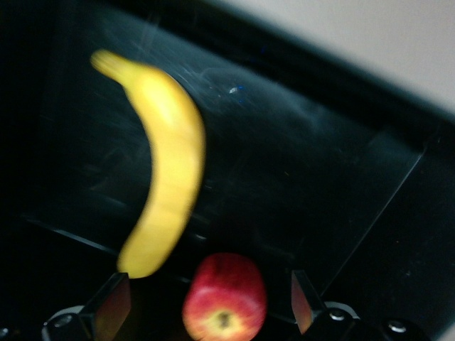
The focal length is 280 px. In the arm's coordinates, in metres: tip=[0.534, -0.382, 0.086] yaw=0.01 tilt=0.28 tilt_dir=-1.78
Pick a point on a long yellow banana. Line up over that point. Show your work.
Long yellow banana: pixel (169, 116)
Spot straight below the gripper: (224, 206)
Error right in the image ~ -0.033 m
Error up in the image ~ 0.085 m
Image right, in the arm's axes = (cos(yaw), sin(yaw)) = (cos(0.01), sin(0.01)) = (1.000, 0.010)
Image up, in the arm's axes = (-sin(yaw), cos(yaw)) = (-0.010, 1.000)
Move = error right * image right + error up * image up = -0.033 * (1.000, 0.010) + 0.085 * (-0.010, 1.000) = (-0.034, 0.085) m
Goal = tip + move = (0.534, -0.382) + (-0.034, 0.085) = (0.500, -0.297) m
Distance to move = sqrt((-0.034)**2 + 0.085**2) = 0.092 m
Lined up already (within 0.02 m)? 0.092 >= 0.02, so no
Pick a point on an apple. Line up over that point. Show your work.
Apple: pixel (225, 305)
Spot straight below the gripper: (224, 206)
Error right in the image ~ 0.003 m
Error up in the image ~ -0.053 m
Image right, in the arm's axes = (cos(yaw), sin(yaw)) = (cos(0.01), sin(0.01)) = (1.000, 0.010)
Image up, in the arm's axes = (-sin(yaw), cos(yaw)) = (-0.010, 1.000)
Move = error right * image right + error up * image up = 0.003 * (1.000, 0.010) + (-0.053) * (-0.010, 1.000) = (0.004, -0.053) m
Goal = tip + move = (0.534, -0.382) + (0.004, -0.053) = (0.538, -0.435) m
Distance to move = sqrt(0.004**2 + (-0.053)**2) = 0.053 m
Lined up already (within 0.02 m)? 0.053 >= 0.02, so no
